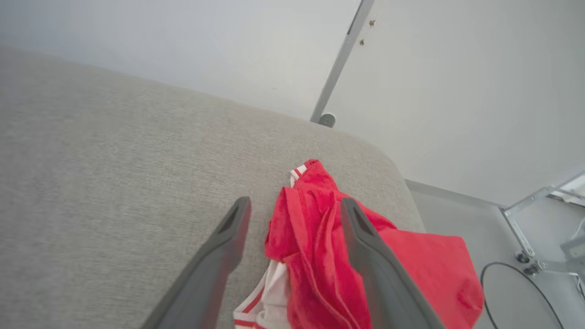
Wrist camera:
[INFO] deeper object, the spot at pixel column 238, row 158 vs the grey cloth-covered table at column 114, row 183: The spot at pixel column 238, row 158.
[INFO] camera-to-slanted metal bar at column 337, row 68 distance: 48.6 cm.
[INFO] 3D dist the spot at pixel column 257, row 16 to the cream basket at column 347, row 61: Can't see any cream basket.
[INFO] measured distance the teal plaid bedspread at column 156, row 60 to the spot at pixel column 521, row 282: Not in frame.
